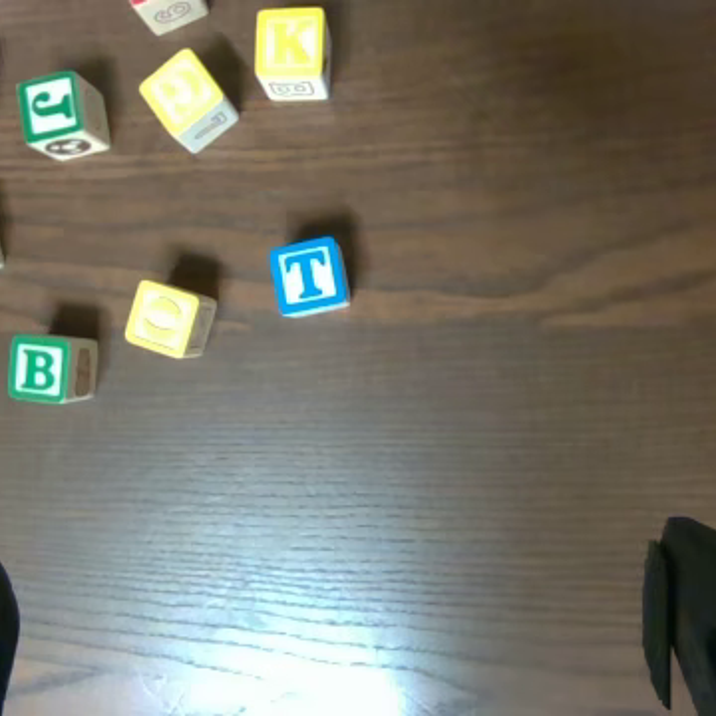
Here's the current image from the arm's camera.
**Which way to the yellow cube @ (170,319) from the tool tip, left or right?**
left

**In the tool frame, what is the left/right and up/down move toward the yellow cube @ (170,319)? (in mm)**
67 to the left, 37 down

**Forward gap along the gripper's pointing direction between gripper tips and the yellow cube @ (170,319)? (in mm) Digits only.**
205

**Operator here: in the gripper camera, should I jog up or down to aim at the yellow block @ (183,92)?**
up

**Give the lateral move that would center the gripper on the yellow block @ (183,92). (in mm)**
60 to the left

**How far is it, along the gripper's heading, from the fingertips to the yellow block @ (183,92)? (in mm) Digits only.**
243

